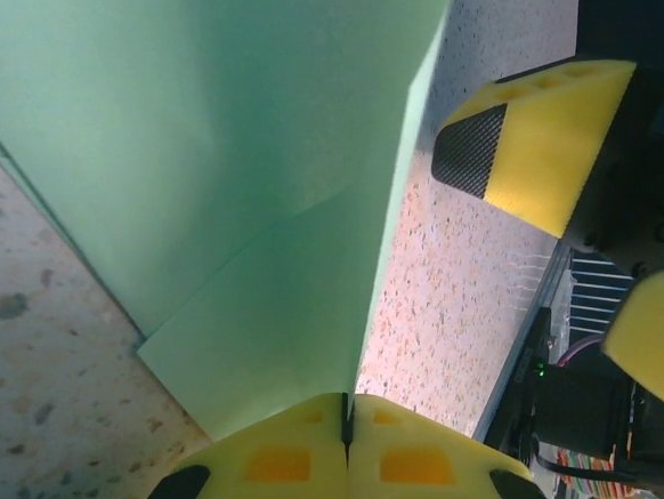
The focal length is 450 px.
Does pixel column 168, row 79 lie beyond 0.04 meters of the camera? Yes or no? yes
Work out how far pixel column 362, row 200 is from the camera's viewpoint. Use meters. 0.125 meters
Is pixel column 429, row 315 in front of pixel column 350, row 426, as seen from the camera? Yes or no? no
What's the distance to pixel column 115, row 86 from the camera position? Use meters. 0.067 meters
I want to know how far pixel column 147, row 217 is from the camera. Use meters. 0.073 meters
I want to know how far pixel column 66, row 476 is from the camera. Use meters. 0.066 meters
